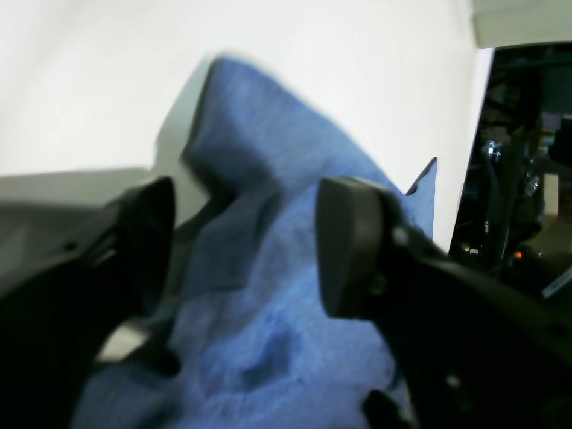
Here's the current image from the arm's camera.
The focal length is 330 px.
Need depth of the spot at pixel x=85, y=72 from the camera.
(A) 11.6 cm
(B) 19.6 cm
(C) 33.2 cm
A
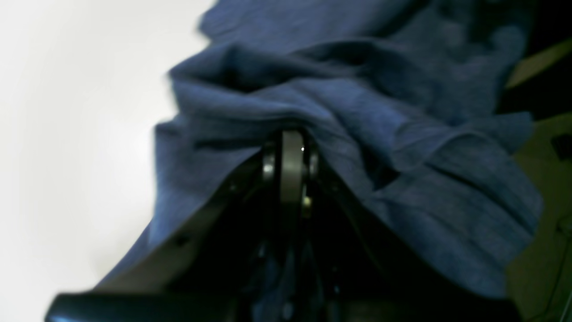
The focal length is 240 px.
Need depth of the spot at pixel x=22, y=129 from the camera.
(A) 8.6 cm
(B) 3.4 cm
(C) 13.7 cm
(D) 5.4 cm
C
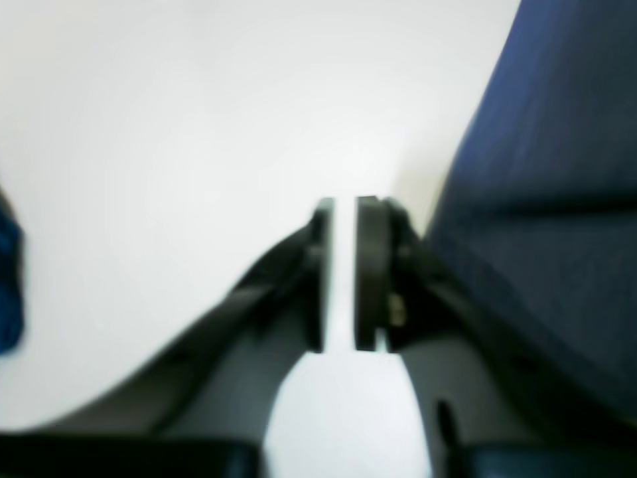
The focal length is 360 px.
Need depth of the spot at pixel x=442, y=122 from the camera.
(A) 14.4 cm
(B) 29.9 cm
A
